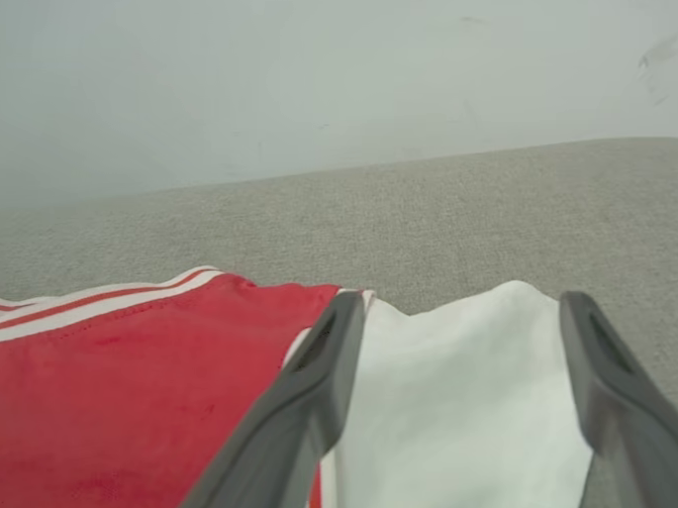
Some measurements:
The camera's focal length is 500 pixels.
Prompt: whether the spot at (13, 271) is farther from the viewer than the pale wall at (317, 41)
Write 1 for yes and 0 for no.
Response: 0

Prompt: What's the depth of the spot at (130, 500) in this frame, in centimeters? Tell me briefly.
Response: From where the picture was taken, the spot at (130, 500) is about 17.8 cm away.

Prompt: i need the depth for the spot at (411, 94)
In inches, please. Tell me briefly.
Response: Looking through the camera, the spot at (411, 94) is about 20.2 in away.

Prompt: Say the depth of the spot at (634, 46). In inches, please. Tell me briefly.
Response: From the lens, the spot at (634, 46) is about 18.5 in away.

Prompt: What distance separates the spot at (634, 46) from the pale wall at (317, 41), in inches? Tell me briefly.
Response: The distance from the spot at (634, 46) to the pale wall at (317, 41) is 12.8 in.

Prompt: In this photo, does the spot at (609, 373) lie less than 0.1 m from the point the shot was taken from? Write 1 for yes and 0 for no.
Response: 1

